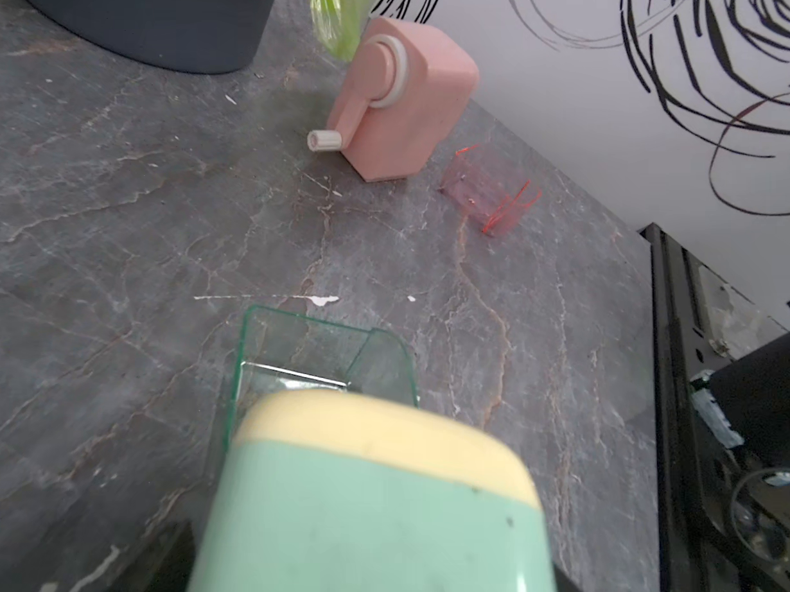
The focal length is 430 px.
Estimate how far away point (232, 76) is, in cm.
29.2
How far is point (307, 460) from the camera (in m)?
0.066
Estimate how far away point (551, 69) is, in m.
0.504
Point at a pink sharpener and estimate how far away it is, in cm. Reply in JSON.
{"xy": [411, 80], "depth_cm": 24.0}
